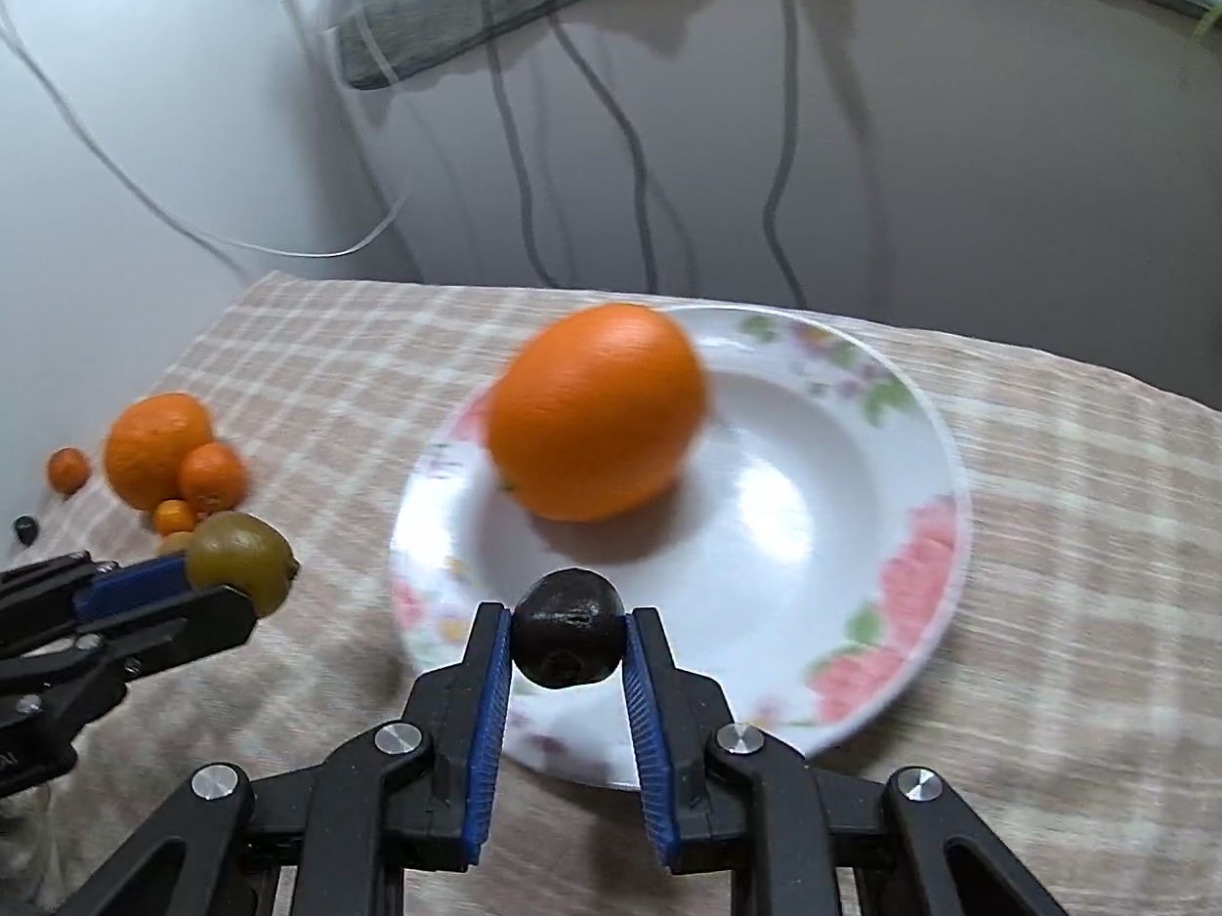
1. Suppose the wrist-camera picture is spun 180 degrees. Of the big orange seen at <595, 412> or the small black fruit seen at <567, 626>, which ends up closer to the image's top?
The small black fruit.
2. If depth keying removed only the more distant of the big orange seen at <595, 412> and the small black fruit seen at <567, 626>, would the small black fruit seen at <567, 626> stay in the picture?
Yes.
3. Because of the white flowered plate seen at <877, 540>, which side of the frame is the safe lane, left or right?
Left.
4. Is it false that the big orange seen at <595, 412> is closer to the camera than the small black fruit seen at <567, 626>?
Yes.
